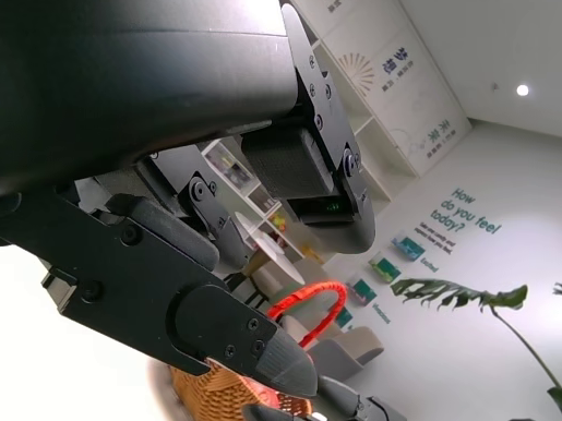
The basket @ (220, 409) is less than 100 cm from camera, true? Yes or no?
Yes
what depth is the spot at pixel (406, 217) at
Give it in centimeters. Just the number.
393.9
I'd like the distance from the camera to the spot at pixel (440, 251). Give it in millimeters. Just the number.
3415
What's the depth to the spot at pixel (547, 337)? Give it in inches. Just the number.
95.6
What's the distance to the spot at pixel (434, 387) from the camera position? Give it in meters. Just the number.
2.693
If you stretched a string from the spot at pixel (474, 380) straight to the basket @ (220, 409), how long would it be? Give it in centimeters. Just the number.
258.8
